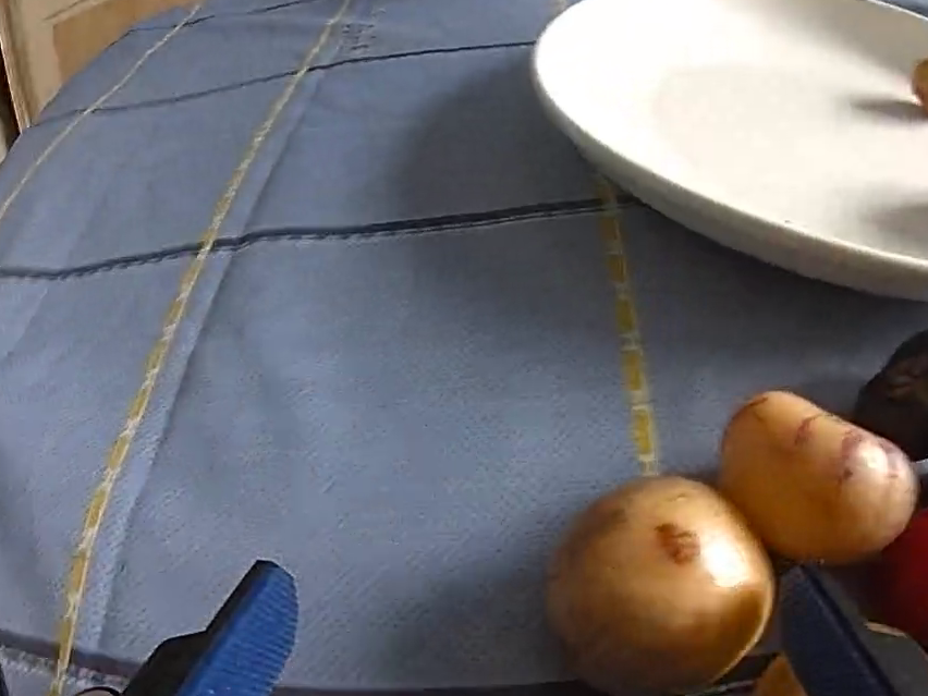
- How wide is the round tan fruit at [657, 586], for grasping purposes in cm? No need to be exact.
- approx. 4 cm
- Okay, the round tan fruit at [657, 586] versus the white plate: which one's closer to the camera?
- the round tan fruit
